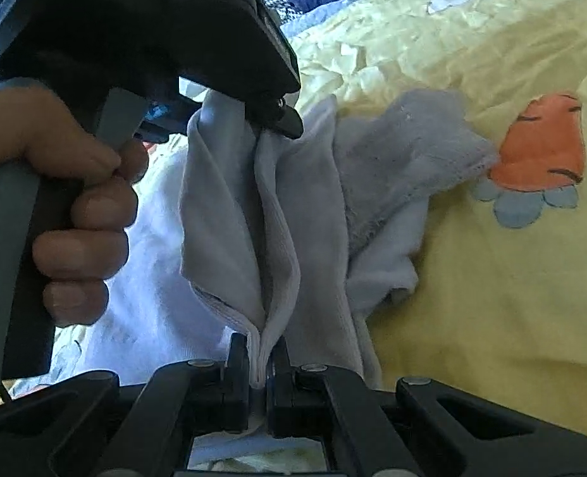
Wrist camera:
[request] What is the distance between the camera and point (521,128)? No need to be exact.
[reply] The depth is 20cm.
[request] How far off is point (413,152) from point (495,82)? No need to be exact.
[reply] Estimated: 10cm.
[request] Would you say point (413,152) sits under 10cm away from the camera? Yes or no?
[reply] No.
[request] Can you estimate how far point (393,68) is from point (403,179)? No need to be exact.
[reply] Roughly 19cm in a straight line.
